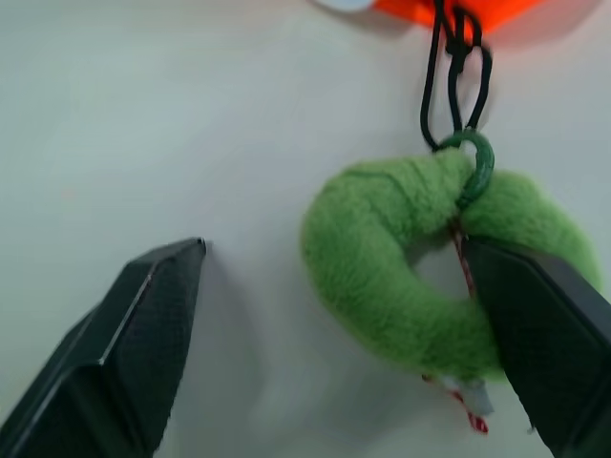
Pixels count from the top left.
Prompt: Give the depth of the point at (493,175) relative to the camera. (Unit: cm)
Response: 9.7 cm

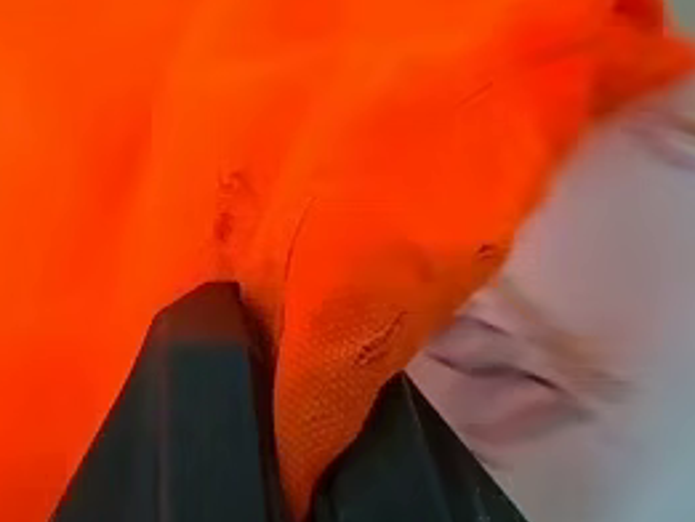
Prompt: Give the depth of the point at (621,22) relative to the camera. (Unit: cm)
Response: 13.6 cm

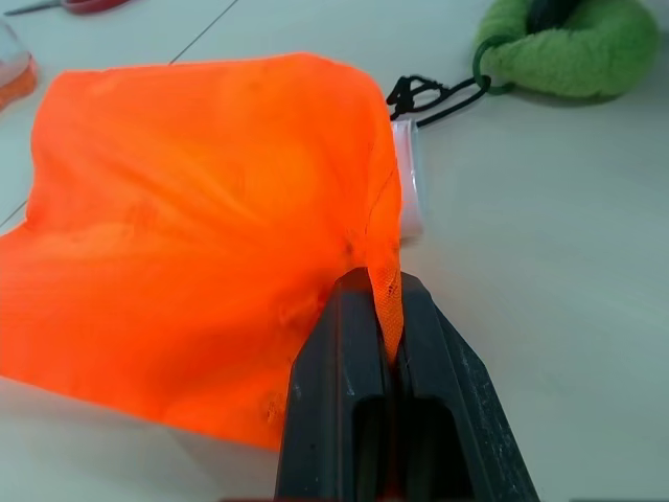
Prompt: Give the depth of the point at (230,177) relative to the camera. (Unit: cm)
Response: 12.9 cm

